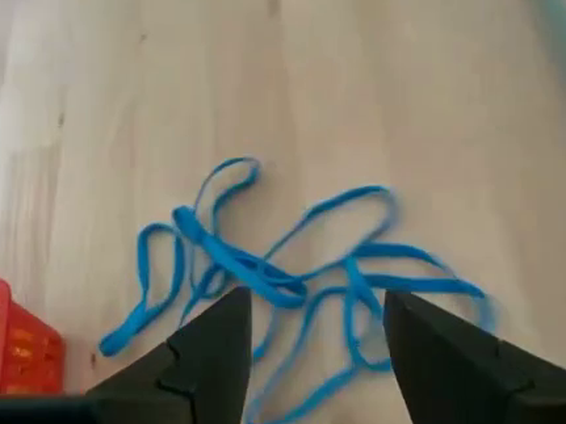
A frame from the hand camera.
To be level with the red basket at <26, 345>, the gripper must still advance 2.0 in.
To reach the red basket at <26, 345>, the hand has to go left.
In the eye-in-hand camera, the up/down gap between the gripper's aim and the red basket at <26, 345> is 1.9 in down.
